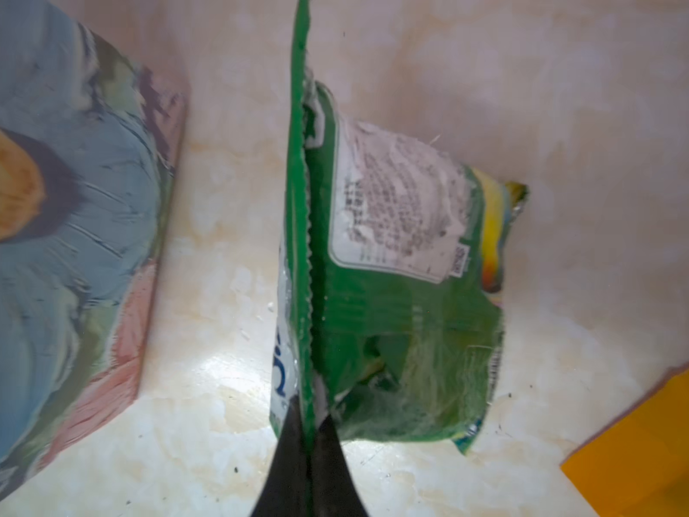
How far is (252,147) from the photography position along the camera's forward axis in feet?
0.606

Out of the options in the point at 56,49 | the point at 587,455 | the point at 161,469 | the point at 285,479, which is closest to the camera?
the point at 285,479

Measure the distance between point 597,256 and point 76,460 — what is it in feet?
1.201

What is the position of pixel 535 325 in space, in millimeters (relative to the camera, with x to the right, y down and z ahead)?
(101, 33, 174)

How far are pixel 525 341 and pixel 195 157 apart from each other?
0.229 metres

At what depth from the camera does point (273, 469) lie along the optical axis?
6.6 cm

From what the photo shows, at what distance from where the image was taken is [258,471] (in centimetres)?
18.9

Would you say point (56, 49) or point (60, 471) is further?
point (60, 471)

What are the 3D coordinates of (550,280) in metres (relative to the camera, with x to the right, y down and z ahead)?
(0.109, 0.011, 0.173)

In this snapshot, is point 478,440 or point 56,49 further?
point 478,440

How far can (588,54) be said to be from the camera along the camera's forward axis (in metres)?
0.169

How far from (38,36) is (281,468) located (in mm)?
153

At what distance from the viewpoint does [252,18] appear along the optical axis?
0.183m

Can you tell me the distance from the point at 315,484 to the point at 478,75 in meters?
0.198

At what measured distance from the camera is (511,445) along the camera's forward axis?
0.578 ft

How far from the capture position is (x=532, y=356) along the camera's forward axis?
0.572ft

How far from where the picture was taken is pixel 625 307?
17.0 cm
